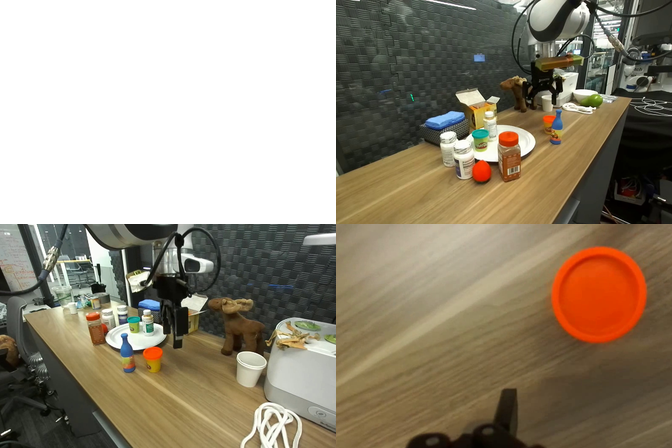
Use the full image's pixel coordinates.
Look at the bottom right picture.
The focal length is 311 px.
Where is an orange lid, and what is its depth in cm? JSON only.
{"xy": [599, 295], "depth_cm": 17.0}
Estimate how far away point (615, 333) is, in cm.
17.2
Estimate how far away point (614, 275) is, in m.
0.165
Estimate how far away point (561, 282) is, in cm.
16.8
